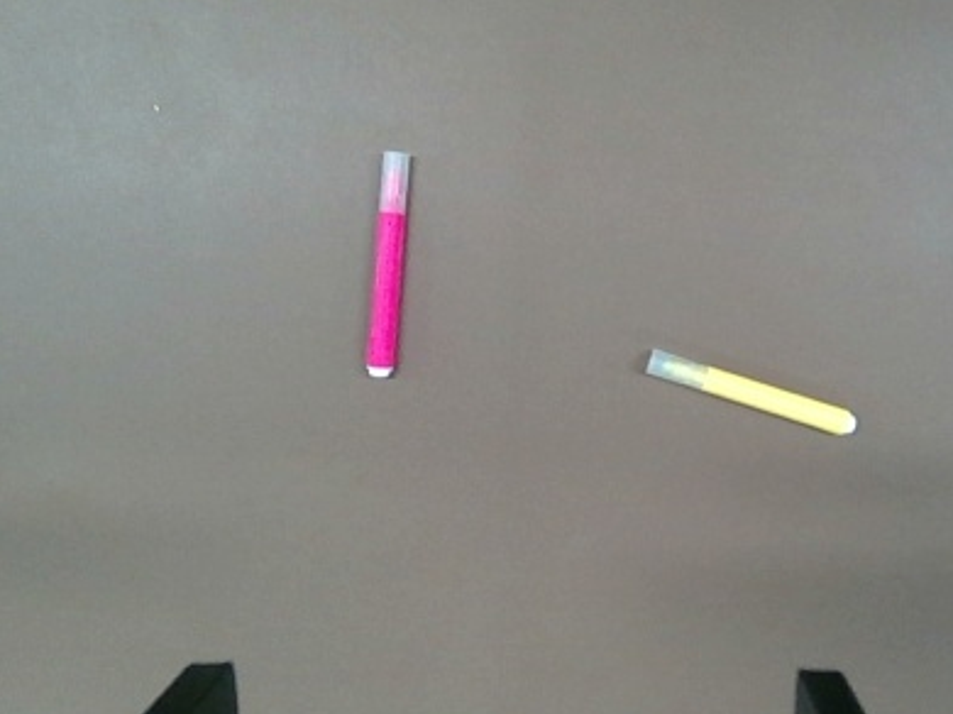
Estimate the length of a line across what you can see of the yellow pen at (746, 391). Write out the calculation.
Real span ~ 13.7 cm
Edges: (645, 359), (856, 427)
Span in pixels = sqrt((856 - 645)**2 + (427 - 359)**2) = 222 px
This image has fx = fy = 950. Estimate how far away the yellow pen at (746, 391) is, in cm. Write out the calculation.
Depth = focal length * real span / span in pixels = 950 * 13.7 / 222 = 58.6 cm
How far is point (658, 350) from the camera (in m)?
0.576
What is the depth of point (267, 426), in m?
0.575
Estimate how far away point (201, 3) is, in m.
0.547
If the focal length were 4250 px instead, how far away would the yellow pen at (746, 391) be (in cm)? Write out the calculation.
Depth = focal length * real span / span in pixels = 4250 * 13.7 / 222 = 262.3 cm
